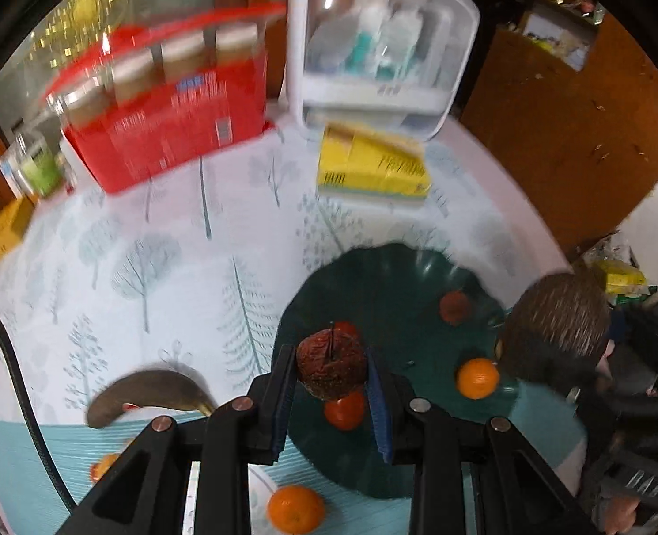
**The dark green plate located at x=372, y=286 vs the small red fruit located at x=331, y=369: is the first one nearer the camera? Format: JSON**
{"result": false}

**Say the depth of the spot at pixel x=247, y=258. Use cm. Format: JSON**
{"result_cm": 27.6}

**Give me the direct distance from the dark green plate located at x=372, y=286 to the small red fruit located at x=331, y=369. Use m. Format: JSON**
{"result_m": 0.167}

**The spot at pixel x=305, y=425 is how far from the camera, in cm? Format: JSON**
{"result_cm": 18.4}

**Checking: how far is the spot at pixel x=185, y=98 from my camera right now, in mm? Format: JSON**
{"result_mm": 252}

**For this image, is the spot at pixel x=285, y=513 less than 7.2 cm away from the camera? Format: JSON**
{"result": false}

